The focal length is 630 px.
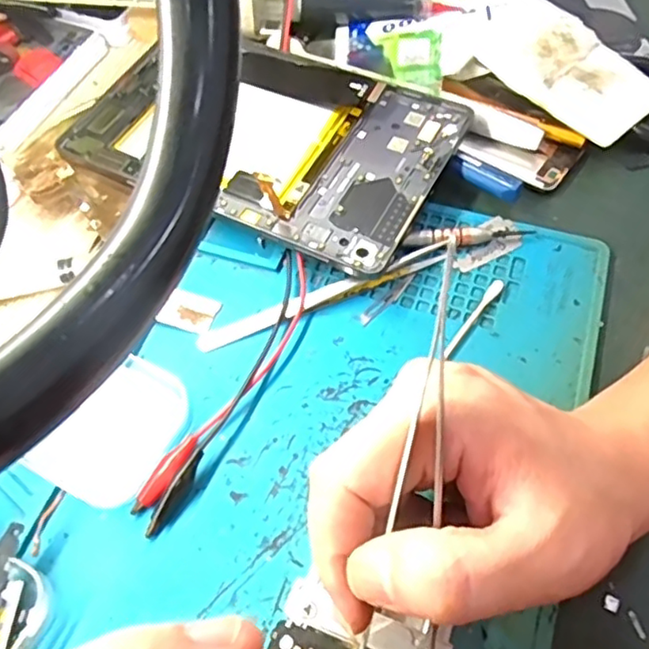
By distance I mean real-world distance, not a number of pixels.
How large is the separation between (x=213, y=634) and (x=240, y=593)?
0.489 ft

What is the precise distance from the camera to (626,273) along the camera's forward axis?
1.048ft

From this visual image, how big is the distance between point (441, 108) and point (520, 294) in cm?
12.1

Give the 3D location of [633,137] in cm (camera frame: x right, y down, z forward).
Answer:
(17.5, -10.6, 35.5)

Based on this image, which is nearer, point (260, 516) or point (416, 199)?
point (260, 516)

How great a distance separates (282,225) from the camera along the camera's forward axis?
1.057 ft

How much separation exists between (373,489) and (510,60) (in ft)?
0.937

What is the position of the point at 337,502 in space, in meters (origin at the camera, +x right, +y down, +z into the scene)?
(0.004, 0.050, 0.178)

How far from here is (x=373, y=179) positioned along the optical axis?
1.101ft

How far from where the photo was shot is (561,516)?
0.169m

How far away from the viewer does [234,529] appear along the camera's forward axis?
0.853 ft

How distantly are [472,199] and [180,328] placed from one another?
0.171 m

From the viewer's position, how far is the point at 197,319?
31.2cm

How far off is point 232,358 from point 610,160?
239 mm

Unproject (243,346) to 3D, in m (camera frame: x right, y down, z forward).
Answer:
(-0.039, 0.010, 0.301)

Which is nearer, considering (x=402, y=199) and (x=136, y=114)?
(x=402, y=199)

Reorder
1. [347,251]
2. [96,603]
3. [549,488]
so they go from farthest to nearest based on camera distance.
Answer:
[347,251], [96,603], [549,488]

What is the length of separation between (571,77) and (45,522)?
0.359m

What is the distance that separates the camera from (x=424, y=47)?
14.86 inches

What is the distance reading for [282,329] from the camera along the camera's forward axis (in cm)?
30.4

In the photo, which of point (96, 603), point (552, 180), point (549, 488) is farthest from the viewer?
point (552, 180)

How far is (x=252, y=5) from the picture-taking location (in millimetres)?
397

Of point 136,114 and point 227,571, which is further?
point 136,114
